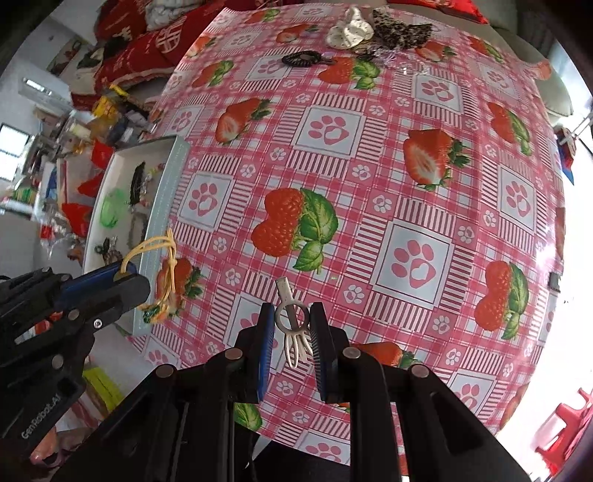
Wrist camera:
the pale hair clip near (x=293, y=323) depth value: 12 cm
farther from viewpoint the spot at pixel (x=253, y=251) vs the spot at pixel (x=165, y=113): the spot at pixel (x=165, y=113)
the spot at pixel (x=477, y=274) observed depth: 18 cm
